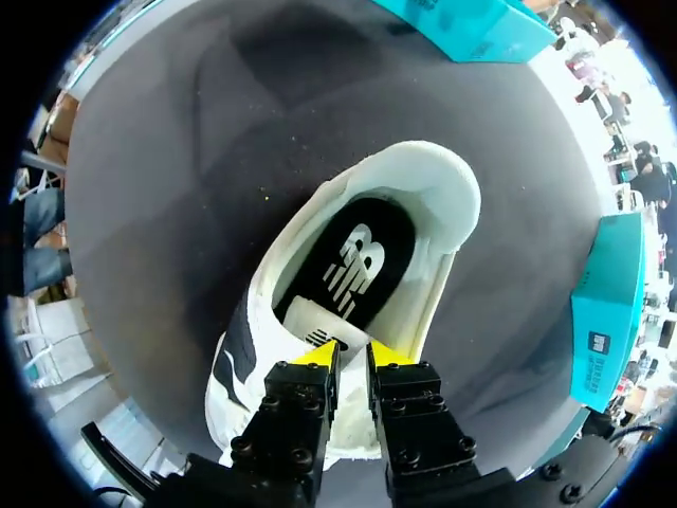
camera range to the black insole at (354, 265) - 145 mm
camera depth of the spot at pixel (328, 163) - 176 mm
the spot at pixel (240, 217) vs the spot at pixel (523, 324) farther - the spot at pixel (523, 324)
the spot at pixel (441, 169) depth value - 65 mm
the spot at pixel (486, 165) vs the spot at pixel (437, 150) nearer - the spot at pixel (437, 150)
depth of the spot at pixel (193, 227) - 159 mm
